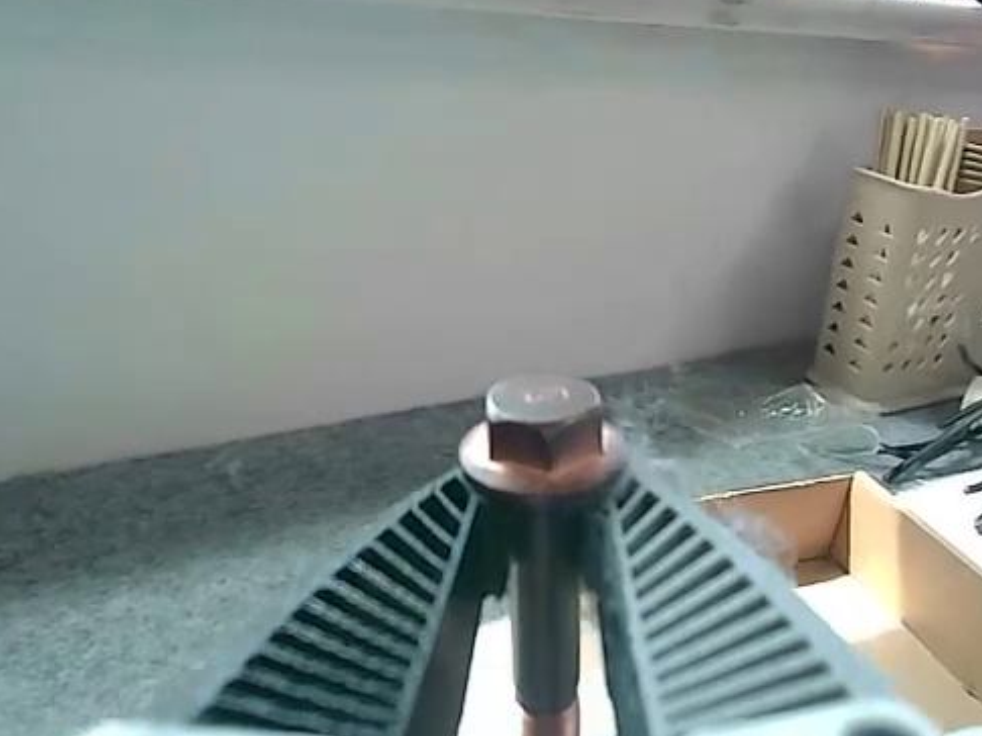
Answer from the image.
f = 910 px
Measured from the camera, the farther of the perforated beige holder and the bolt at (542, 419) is the perforated beige holder.
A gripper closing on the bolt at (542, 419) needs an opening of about 1.6 cm.
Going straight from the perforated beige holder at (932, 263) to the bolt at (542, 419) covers 53.7 cm.
